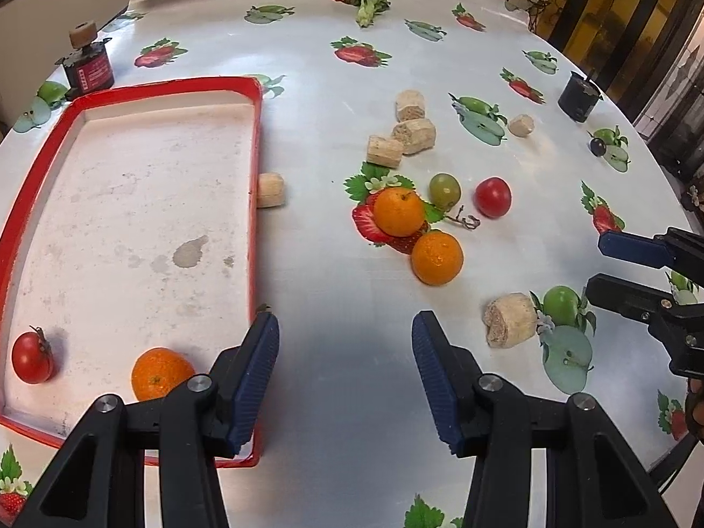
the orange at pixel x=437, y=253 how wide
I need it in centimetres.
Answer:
About 3.5 cm across.
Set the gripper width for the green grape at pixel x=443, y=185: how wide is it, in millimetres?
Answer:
I'd say 27 mm.
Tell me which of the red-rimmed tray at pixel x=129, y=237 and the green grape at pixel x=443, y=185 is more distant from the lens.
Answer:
The green grape is further.
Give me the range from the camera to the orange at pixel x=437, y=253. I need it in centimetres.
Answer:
It's about 20.2 cm away.
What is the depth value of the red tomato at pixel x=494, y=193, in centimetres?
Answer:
24.6 cm, roughly.
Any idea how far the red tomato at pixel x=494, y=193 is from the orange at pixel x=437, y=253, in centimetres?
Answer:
That's roughly 8.9 cm.
